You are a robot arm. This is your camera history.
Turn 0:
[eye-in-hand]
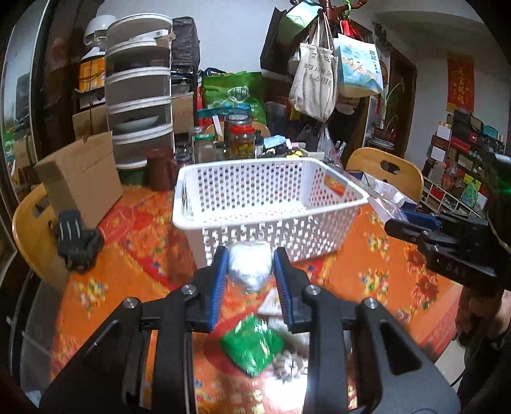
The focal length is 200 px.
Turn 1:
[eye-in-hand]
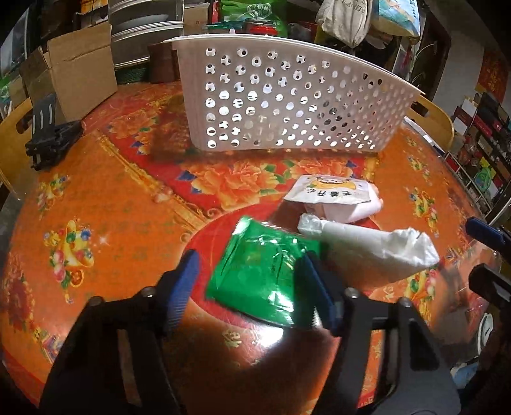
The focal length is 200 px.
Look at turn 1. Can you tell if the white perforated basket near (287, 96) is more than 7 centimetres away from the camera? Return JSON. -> {"result": true}
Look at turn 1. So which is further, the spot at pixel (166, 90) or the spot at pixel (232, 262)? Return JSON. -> {"result": "spot at pixel (166, 90)"}
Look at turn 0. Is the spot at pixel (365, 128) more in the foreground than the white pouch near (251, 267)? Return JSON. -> {"result": false}
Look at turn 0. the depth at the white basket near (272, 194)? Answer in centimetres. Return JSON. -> {"result_cm": 45.8}
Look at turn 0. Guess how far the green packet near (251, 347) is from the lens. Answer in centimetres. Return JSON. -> {"result_cm": 18.5}
